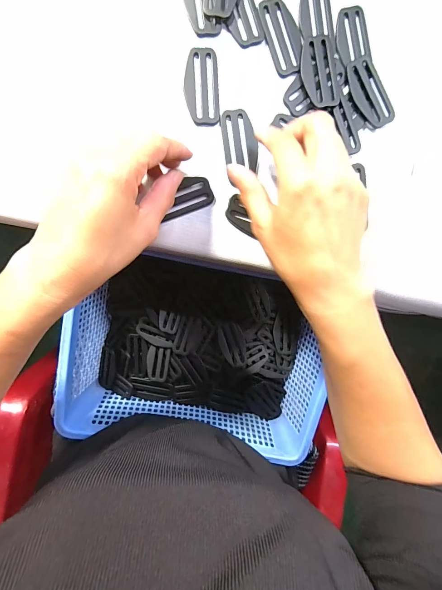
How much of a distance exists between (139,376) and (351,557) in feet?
0.94

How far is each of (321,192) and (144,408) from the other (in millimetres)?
341

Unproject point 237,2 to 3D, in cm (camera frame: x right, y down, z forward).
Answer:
(1.3, -23.7, 23.7)

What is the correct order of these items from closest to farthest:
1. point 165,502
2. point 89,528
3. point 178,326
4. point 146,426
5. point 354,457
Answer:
point 89,528
point 165,502
point 354,457
point 146,426
point 178,326

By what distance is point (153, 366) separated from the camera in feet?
1.28

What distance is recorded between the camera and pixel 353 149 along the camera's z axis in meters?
0.26

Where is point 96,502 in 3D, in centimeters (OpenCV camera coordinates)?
(-7.4, 12.3, 18.2)

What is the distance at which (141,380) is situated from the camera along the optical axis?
40.2 centimetres

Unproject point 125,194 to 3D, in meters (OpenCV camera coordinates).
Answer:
(-0.056, -0.059, 0.174)

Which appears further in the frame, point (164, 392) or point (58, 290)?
point (164, 392)

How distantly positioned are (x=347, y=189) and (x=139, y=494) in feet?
0.76

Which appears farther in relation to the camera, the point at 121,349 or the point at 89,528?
the point at 121,349

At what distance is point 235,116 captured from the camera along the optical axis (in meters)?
0.25

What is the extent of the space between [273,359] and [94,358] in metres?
0.24

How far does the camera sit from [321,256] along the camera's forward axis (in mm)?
190

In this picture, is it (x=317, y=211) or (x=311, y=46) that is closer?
(x=317, y=211)

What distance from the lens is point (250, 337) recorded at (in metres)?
0.40

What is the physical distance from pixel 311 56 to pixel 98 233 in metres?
0.23

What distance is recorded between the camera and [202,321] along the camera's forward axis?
0.39 m

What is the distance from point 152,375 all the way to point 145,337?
50mm

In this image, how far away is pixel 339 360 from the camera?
0.22m

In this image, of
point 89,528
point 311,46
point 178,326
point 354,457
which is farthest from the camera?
point 178,326

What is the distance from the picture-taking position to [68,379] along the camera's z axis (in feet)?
1.11
